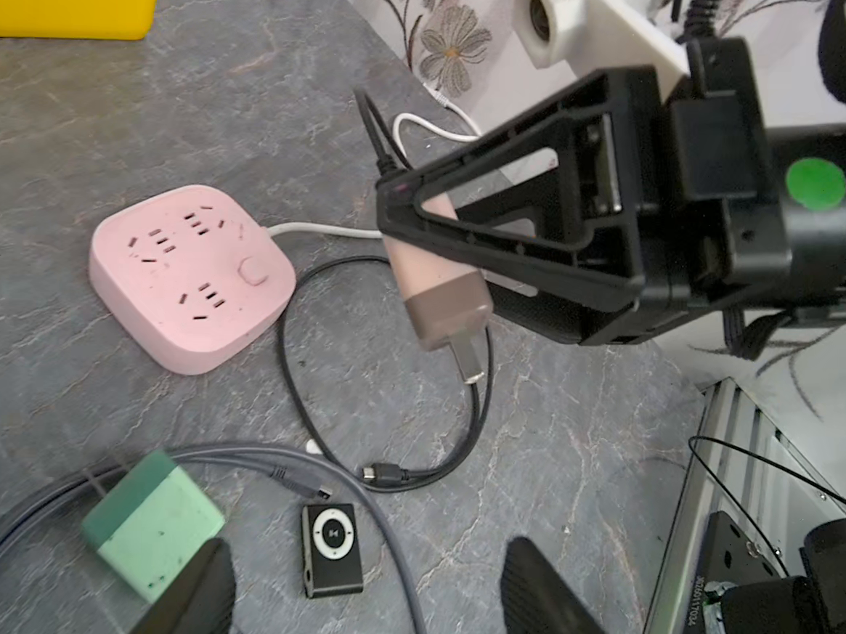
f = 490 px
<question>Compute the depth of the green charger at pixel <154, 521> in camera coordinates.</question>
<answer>0.204 metres</answer>
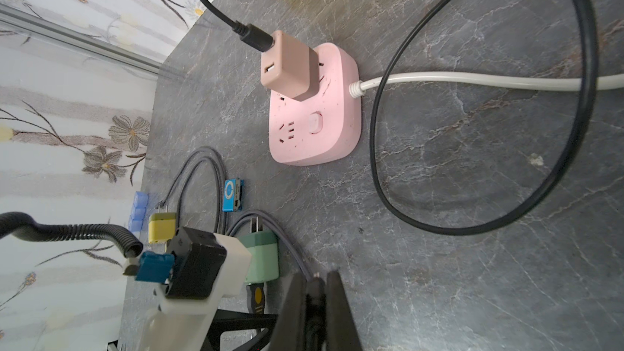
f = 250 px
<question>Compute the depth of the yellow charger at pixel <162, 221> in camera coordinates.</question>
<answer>0.454 metres</answer>
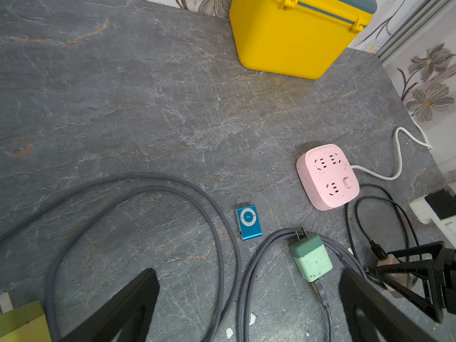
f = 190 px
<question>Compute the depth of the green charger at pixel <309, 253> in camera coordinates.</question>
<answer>0.256 metres</answer>
